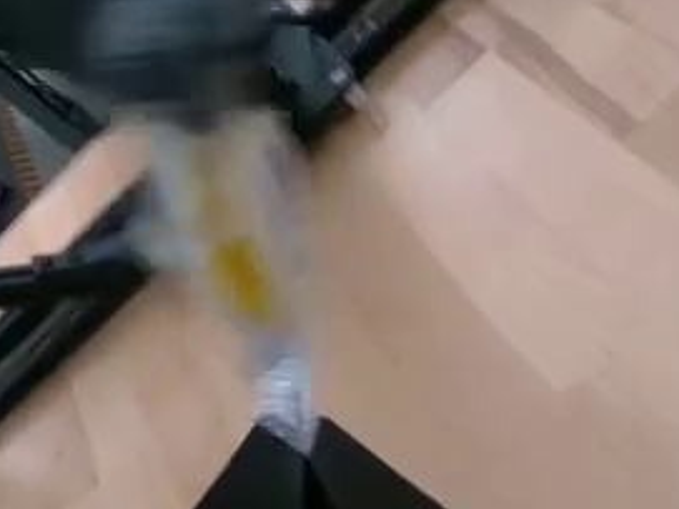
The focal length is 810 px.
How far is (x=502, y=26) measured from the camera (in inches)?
18.57

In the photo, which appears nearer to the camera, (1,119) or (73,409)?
(73,409)

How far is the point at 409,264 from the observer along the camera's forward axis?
422 millimetres

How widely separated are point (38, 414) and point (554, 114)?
1.220 feet

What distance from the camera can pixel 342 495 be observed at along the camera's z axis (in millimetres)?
81

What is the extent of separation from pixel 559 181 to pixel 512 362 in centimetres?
9.1

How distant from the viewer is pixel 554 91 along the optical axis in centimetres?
42.8

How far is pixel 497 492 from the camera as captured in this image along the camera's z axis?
1.106 ft

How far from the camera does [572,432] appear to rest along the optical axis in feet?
1.097

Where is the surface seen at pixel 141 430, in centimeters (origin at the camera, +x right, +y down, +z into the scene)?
(-11.8, 10.4, 46.8)

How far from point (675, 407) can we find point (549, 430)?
0.047 meters

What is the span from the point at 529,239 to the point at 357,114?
156 mm

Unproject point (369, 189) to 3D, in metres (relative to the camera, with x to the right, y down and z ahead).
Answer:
(0.015, -0.036, 0.464)

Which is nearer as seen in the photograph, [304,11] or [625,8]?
[625,8]

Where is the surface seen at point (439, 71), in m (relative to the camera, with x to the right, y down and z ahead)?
(0.054, -0.103, 0.481)

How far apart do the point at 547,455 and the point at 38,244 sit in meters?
0.451

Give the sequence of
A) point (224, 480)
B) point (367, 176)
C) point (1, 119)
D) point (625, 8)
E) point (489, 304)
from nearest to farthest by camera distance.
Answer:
point (224, 480) < point (489, 304) < point (625, 8) < point (367, 176) < point (1, 119)

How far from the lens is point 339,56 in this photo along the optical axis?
1.644 ft

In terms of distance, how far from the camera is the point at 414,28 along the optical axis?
0.511m

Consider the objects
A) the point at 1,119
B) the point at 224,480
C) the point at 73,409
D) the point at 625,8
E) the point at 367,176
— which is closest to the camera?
the point at 224,480

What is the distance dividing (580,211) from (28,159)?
8.078ft

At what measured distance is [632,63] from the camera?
1.350 ft
